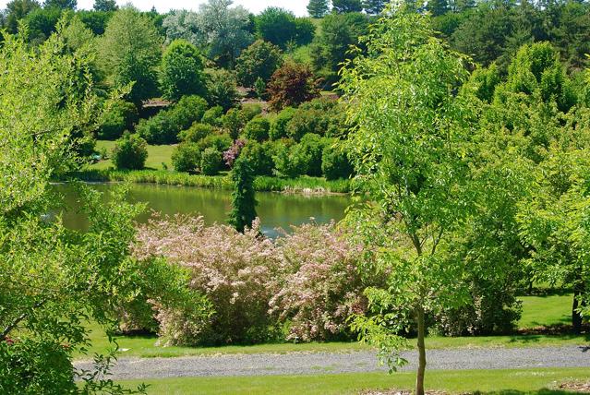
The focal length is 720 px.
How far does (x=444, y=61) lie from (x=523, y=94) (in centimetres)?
2181

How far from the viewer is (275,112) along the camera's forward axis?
3113 inches

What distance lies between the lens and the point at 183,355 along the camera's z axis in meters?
19.4

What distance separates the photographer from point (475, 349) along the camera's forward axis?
1836 centimetres

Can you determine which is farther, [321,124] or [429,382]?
[321,124]

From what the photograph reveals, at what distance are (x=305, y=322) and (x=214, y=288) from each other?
2817mm

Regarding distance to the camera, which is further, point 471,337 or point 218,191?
point 218,191

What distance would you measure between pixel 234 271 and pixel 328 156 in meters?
39.5

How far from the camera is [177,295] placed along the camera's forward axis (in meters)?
11.5

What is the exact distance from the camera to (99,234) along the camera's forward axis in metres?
9.80

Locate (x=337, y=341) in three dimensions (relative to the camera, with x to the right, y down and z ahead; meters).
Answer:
(1.22, 4.14, 20.52)

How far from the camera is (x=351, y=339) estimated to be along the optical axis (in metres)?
20.6

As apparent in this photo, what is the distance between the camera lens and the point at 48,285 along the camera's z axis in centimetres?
816

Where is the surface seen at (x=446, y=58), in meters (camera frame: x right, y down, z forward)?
(2.55, -2.34, 12.06)

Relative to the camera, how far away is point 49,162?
10.3 meters

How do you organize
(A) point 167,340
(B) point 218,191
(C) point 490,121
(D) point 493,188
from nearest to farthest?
(D) point 493,188 < (A) point 167,340 < (C) point 490,121 < (B) point 218,191

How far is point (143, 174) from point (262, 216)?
70.9 ft

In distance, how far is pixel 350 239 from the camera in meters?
12.5

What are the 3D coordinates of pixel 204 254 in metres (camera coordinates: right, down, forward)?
(-2.77, 1.74, 21.89)

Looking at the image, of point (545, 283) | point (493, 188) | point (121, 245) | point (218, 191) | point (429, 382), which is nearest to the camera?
point (121, 245)

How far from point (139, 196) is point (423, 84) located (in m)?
46.6

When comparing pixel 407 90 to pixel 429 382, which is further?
pixel 429 382

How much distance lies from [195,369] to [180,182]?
1822 inches
